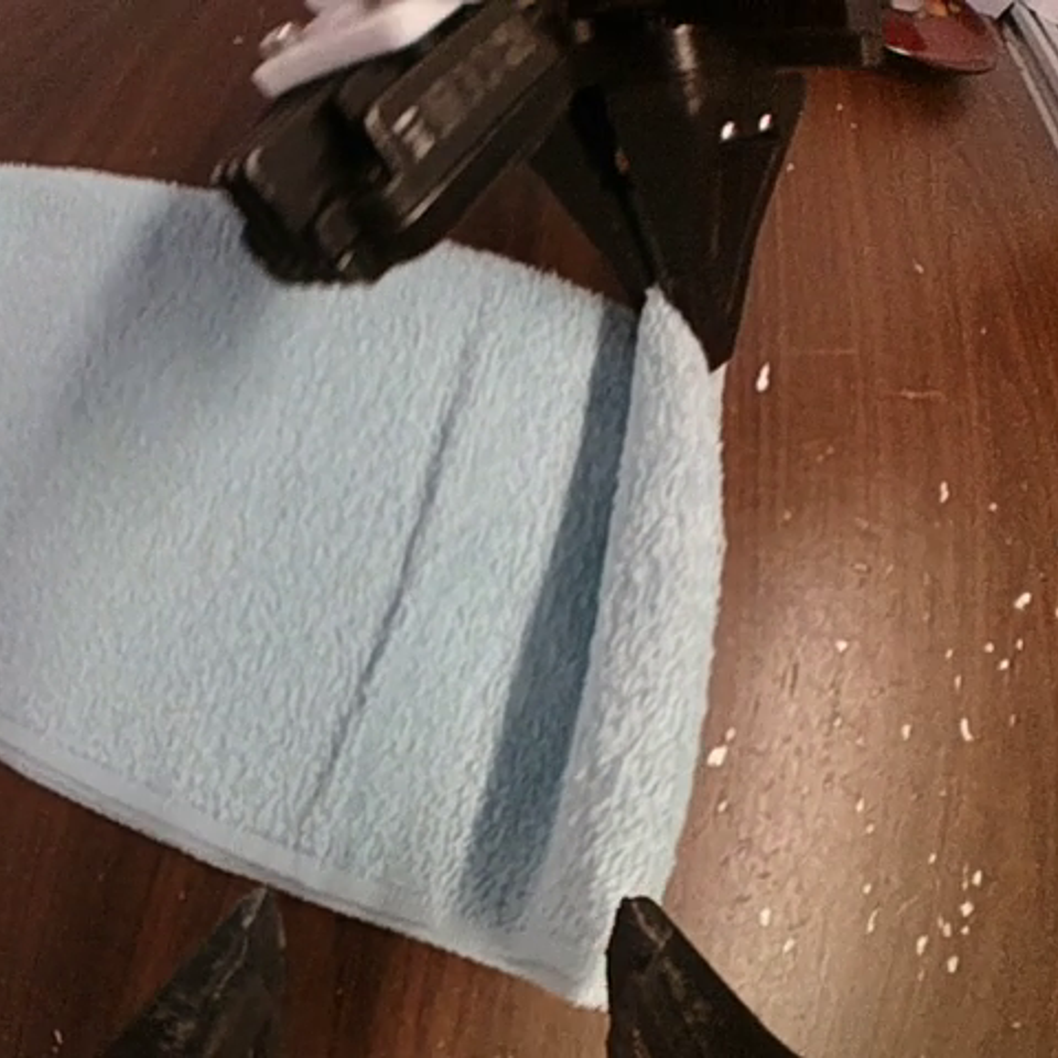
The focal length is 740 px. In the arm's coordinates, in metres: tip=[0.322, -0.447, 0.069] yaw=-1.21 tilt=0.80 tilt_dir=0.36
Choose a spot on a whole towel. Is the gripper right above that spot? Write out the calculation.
Whole towel: pixel (322, 583)
Spot straight below the gripper: (443, 905)
Error right in the image ≈ -0.025 m
Error up in the image ≈ 0.066 m
Image right, in the arm's axes = (cos(yaw), sin(yaw)) = (cos(-1.21), sin(-1.21)) = (0.353, -0.936)
Image up, in the arm's axes = (-sin(yaw), cos(yaw)) = (0.936, 0.353)
Move = error right * image right + error up * image up = -0.025 * (0.353, -0.936) + 0.066 * (0.936, 0.353) = (0.053, 0.047) m
Target = tip + move = (0.322, -0.447) + (0.053, 0.047) = (0.375, -0.400) m
Length of the move = sqrt(0.053^2 + 0.047^2) = 0.071 m
Lined up (within 0.02 m)? 0.071 >= 0.02, so no
